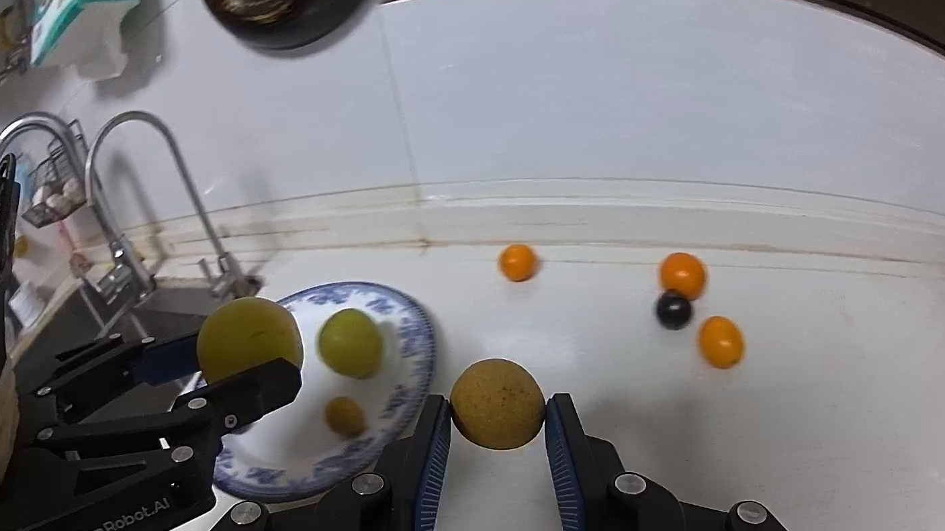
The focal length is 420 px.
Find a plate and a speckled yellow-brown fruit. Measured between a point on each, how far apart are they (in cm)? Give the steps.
Plate: pixel (418, 342), depth ≈ 29.9 cm
Speckled yellow-brown fruit: pixel (498, 404), depth ≈ 11.5 cm
Difference in the image plane ≈ 5.8 cm
Depth difference = 29.9 − 11.5 = 18.4 cm
Distance = √(difference in the image plane² + depth difference²) = √(5.8² + 18.4²) = 19.3 cm
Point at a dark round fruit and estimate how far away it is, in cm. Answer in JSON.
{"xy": [674, 309], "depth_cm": 28.0}
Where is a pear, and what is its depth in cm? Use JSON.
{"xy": [248, 339], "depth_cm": 15.1}
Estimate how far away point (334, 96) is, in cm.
35.0
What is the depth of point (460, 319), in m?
0.333
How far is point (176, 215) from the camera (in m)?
0.496
